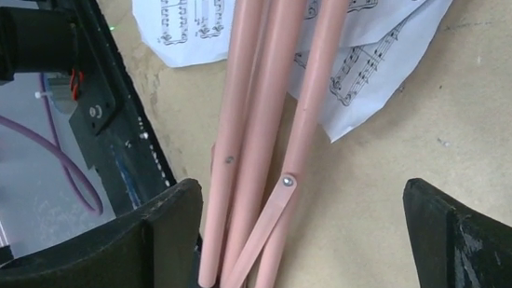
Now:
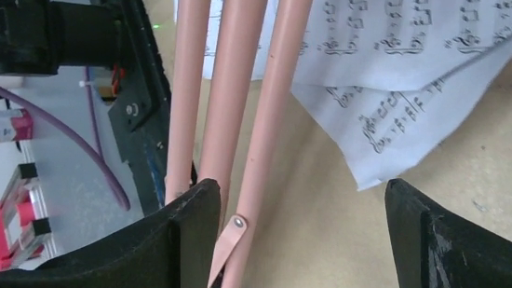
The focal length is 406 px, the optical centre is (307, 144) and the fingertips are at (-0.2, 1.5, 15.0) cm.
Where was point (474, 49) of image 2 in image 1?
out of view
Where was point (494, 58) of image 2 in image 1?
[441, 0]
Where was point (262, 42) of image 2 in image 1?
[224, 23]
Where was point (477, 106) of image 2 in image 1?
[430, 48]
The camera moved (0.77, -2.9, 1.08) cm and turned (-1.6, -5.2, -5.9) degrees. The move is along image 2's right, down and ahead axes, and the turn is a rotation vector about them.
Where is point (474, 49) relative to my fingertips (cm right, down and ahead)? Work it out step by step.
Match in image 1: out of view, so can't triangulate
Depth by eye ≈ 17.8 cm
Right of the camera = (x - centre x) · depth / focal length = (474 - 307) · 17.8 / 406 = 7.3 cm
Down from the camera = (y - centre y) · depth / focal length = (49 - 144) · 17.8 / 406 = -4.2 cm
From the fingertips = (right, down, depth) - fingertips = (7.3, -4.2, 17.8) - (-0.2, 1.5, 15.0) = (7.5, -5.7, 2.8) cm
Between the fingers? no
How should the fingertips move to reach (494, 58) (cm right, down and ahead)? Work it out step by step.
Match in image 1: (441, 0)
Lens distortion: small
With the camera's turn undone = (441, 0) rotated by (1.6, 5.2, 5.9) degrees = (500, -1)
Parallax in y = -1 - 58 = -59 px
Pixels from centre = -1 - 144 = -145 px
Depth = (focal length · move down - pixels from centre · move ahead) / parallax = (406 · (-2.9) - (-145) · 1.08) / (-59) = (-1177.4 - (-156.6)) / (-59) = -1020.8 / (-59) = 17.3 cm
Right of the camera = (x - centre x) · depth / focal length = (494 - 307) · 17.3 / 406 = 8.0 cm
Down from the camera = (y - centre y) · depth / focal length = (58 - 144) · 17.3 / 406 = -3.7 cm
From the fingertips = (right, down, depth) - fingertips = (8.0, -3.7, 17.3) - (-0.2, 1.5, 15.0) = (8.2, -5.2, 2.3) cm
Between the fingers? no
